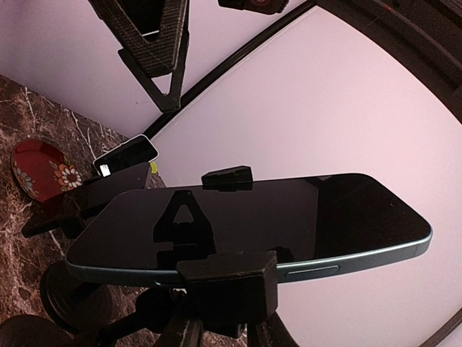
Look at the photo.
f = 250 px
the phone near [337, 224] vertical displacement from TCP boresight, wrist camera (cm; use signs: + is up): 3.5
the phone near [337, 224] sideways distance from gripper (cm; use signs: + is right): 4.1
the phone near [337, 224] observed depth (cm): 8.2
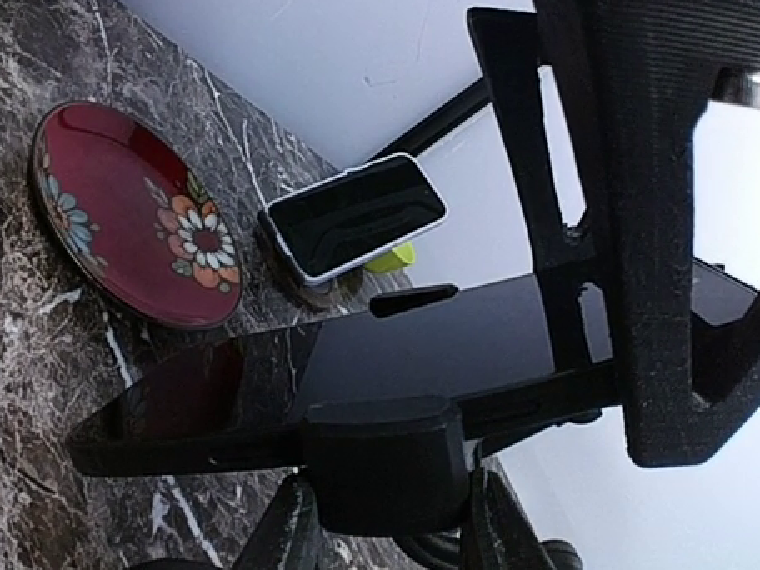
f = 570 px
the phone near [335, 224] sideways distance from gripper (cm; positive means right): -4.5
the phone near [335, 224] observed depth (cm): 45.3
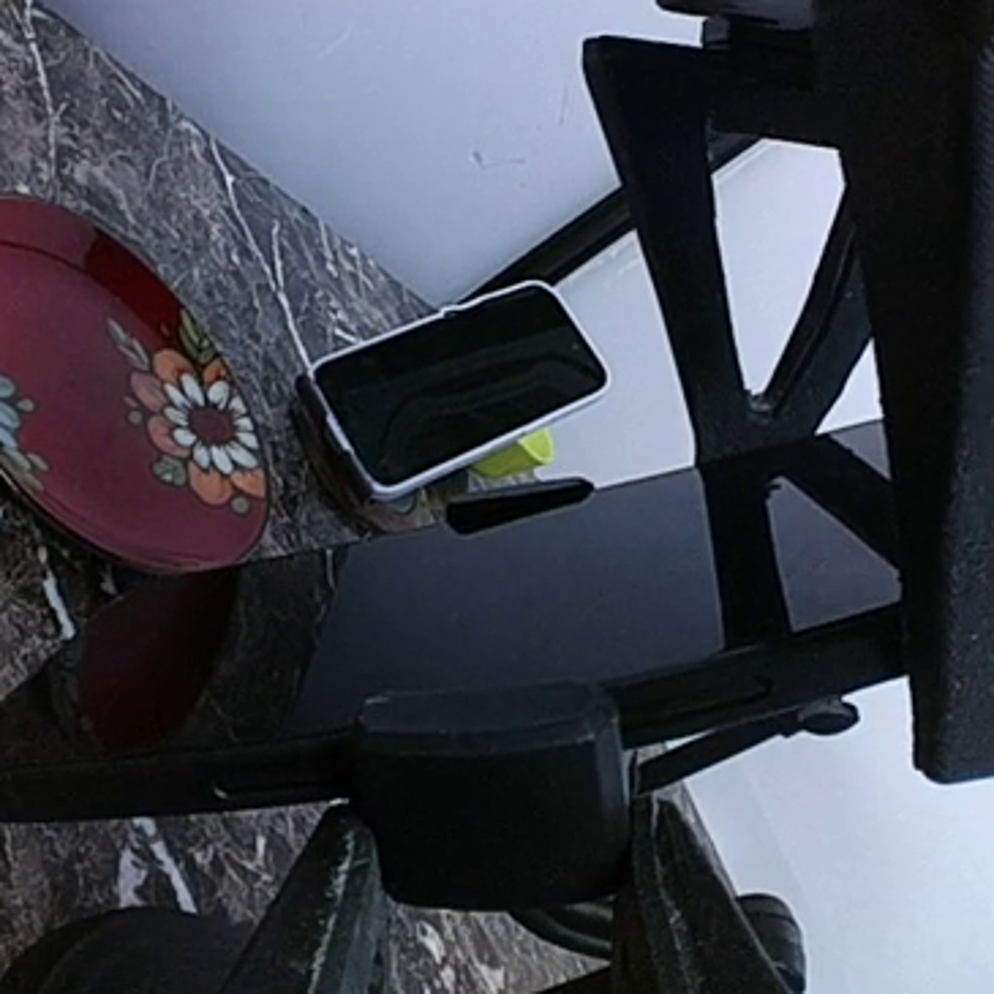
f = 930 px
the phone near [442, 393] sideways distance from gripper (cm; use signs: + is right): -2.9
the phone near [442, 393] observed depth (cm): 45.4
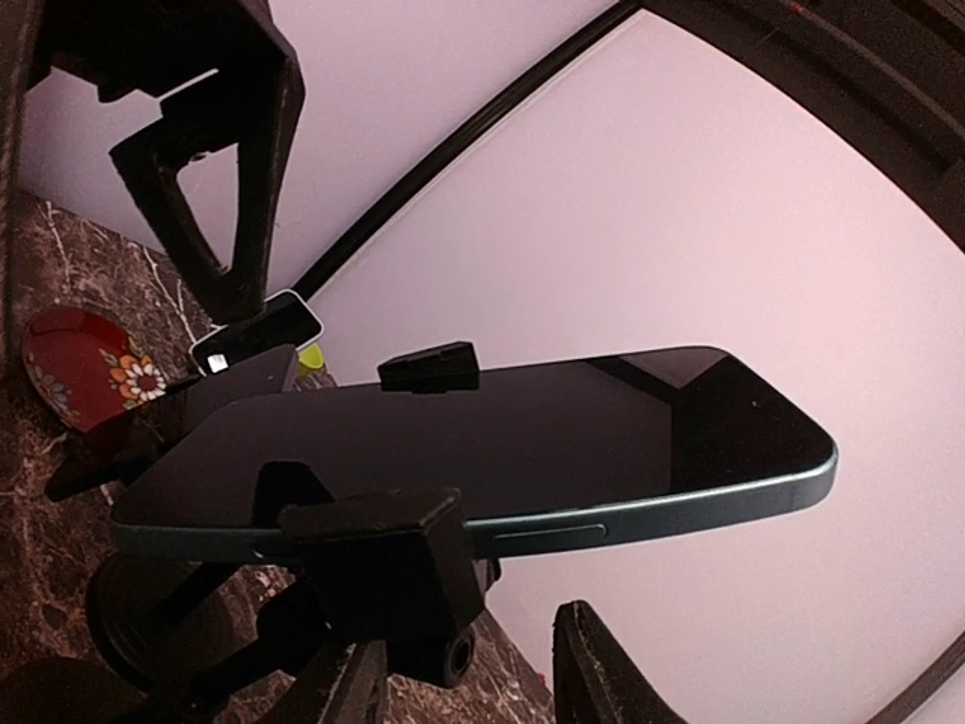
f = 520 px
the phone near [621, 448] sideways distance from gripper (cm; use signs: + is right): 2.6
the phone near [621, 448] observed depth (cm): 8.7
